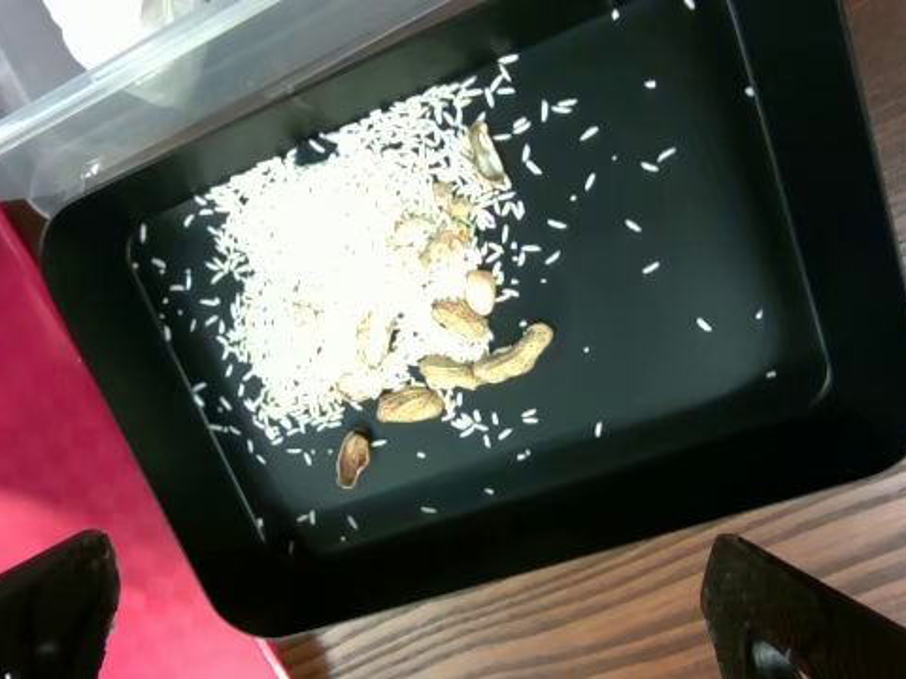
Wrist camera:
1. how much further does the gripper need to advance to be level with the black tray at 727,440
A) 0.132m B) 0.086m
A) 0.132m
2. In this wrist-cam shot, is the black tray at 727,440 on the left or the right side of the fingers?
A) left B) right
B) right
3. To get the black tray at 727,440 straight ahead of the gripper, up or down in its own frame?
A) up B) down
B) down
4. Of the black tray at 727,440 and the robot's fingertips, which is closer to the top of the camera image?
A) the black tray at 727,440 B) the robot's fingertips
A) the black tray at 727,440
